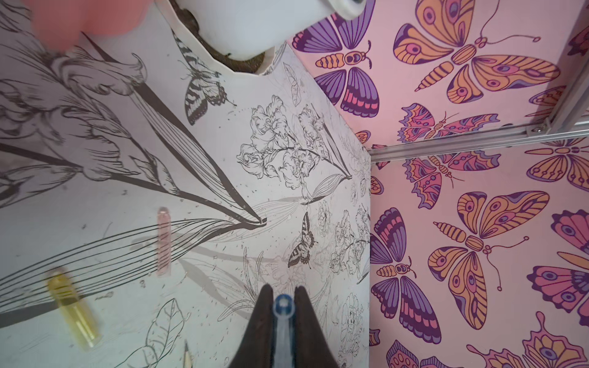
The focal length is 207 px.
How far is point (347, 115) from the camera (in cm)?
56.2
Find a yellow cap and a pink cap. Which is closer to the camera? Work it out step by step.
Yellow cap: pixel (72, 309), depth: about 13.2 cm
Pink cap: pixel (163, 245), depth: about 17.7 cm
Compare the depths: 13.2 < 17.7
Closer: yellow cap
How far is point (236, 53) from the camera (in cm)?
23.7
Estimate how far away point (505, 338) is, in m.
0.45
